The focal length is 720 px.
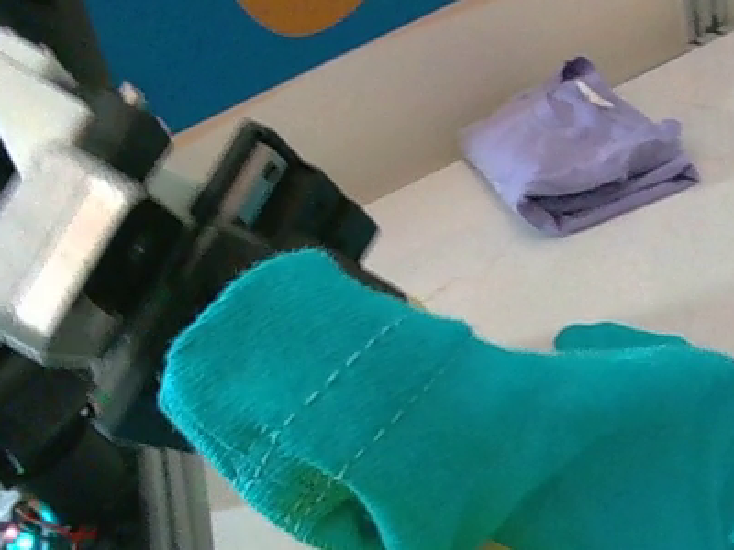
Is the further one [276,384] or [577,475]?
[577,475]

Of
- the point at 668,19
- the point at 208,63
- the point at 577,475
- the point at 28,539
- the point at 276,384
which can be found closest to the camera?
the point at 276,384

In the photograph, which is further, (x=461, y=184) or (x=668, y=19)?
(x=668, y=19)

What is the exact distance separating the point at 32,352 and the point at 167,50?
598 mm

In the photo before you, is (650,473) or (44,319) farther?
(44,319)

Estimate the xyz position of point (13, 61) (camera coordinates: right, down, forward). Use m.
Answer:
(-0.078, -0.047, 0.167)

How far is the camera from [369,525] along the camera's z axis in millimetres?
73

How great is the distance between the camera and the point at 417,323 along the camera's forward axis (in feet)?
0.252

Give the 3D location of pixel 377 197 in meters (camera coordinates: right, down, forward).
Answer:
(0.013, -0.087, 0.823)

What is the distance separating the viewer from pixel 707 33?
83.4cm

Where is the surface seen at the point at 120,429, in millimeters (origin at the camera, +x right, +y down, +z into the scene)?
(-68, 43, 204)

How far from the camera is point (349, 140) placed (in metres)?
0.785

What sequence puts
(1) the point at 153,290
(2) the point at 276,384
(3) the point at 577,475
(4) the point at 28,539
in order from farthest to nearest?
(4) the point at 28,539 > (1) the point at 153,290 > (3) the point at 577,475 > (2) the point at 276,384

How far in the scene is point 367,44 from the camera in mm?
748

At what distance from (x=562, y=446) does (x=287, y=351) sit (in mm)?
37

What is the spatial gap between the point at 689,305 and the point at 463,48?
42.6cm

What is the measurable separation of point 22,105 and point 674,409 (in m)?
0.144

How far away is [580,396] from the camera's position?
0.293 feet

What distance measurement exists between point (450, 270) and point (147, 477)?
0.281m

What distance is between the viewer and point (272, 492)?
0.070 meters

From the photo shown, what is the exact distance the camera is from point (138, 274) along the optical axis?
0.597 feet

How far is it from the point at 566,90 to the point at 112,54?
422 millimetres

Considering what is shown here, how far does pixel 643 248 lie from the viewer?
52.9cm
